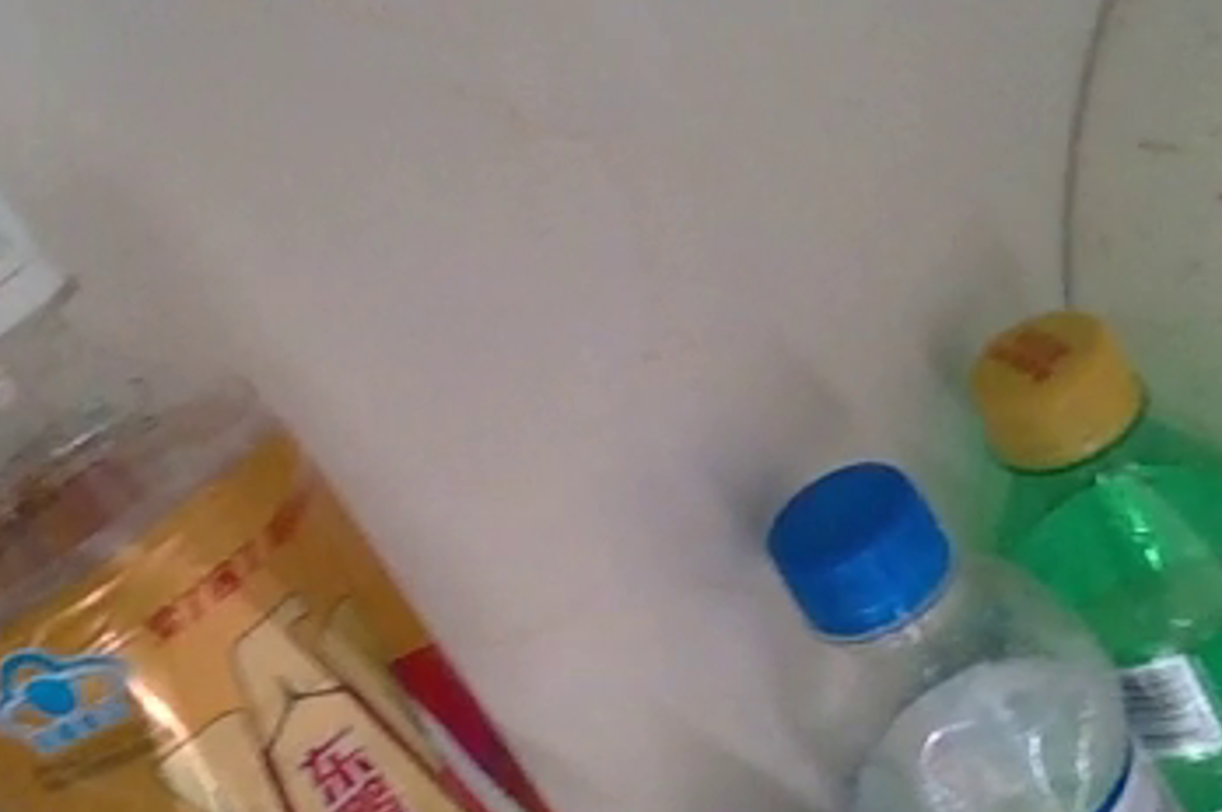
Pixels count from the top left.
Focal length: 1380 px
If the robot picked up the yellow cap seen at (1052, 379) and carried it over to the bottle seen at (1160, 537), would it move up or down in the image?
down
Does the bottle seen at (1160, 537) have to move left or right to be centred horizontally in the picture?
left
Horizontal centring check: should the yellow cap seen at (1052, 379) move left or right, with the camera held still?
left
